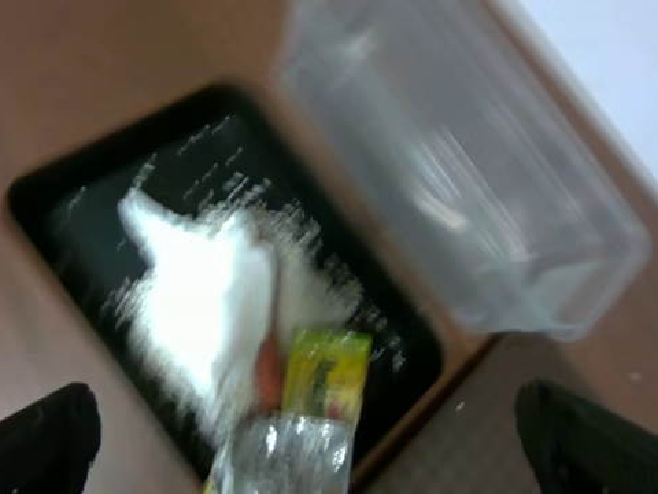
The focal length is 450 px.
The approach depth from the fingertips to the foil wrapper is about 12.0 cm.
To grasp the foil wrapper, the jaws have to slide left.
